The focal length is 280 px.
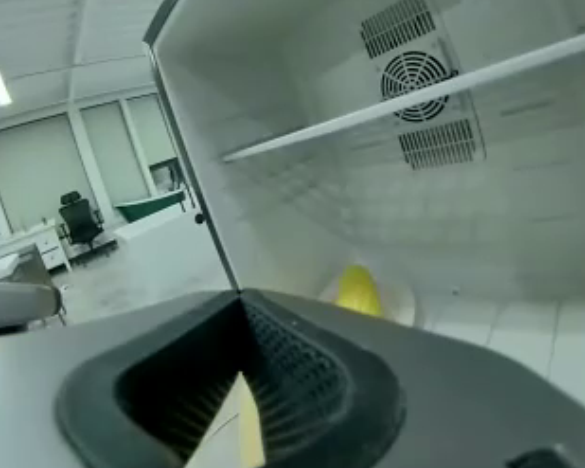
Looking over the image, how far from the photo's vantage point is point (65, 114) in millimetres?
3656

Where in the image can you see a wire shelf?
(434, 88)

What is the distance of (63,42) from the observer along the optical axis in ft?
7.457

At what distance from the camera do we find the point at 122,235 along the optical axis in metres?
2.478

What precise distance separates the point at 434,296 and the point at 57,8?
12.059 feet

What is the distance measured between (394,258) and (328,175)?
0.164 meters

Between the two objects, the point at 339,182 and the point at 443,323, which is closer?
the point at 443,323

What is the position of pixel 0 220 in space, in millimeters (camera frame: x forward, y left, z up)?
(3236, 4591, -90)

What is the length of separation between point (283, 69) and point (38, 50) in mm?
3992

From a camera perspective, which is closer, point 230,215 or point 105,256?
point 230,215

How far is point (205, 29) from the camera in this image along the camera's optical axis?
25.0 centimetres

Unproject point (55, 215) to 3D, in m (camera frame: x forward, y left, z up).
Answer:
(3.821, 3.885, 0.113)

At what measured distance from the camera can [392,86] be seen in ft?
1.012

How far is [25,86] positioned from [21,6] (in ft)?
5.911

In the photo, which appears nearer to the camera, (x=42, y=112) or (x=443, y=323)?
(x=443, y=323)

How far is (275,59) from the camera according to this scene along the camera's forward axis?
36.9 centimetres

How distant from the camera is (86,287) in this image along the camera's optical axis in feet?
10.312

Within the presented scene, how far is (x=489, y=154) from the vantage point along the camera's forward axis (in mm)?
285
